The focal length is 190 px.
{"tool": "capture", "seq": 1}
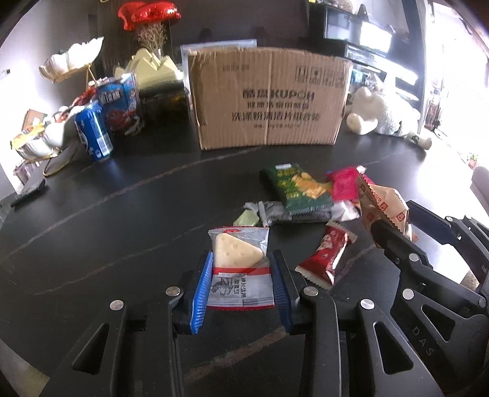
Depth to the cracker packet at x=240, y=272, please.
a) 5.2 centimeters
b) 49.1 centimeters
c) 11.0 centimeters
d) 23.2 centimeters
c)
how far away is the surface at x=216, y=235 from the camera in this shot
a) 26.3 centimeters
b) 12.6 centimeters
b)
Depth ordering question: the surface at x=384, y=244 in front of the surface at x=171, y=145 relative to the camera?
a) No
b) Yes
b)
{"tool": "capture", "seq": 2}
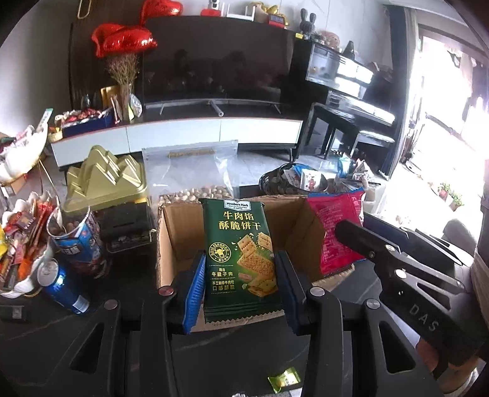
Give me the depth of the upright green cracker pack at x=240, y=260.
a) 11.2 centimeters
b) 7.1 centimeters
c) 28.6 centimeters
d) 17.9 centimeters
a)
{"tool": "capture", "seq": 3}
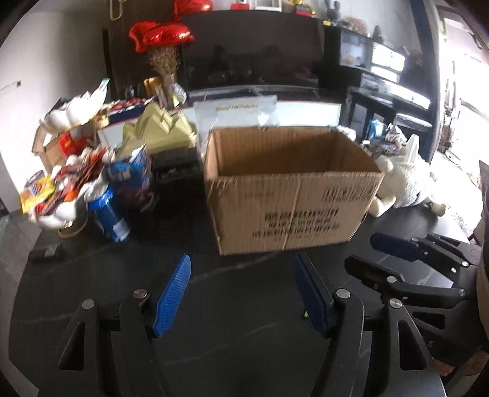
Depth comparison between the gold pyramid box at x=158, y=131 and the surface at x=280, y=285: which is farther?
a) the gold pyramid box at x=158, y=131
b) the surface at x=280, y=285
a)
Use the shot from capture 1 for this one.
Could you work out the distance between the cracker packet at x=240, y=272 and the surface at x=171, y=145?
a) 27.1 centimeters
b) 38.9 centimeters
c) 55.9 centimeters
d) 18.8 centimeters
a)
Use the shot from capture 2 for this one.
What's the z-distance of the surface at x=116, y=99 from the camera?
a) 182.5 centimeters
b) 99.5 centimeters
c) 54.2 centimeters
b)
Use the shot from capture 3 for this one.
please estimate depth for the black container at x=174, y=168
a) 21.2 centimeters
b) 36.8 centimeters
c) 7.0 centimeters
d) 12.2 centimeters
b)
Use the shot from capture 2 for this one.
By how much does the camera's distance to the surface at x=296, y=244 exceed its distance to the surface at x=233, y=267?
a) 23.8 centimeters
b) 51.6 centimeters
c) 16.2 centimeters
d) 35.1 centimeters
a)
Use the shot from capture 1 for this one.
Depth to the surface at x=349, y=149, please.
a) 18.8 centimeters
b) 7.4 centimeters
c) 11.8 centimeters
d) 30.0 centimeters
d)
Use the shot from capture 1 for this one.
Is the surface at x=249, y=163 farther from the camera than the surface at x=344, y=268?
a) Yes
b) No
a)
